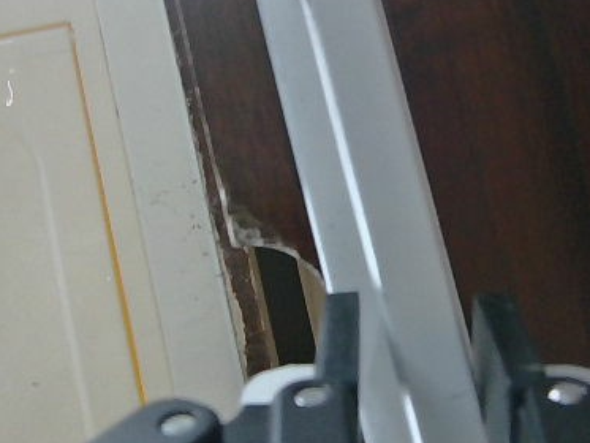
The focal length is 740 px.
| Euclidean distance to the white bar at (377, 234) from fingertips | 1 inch. |
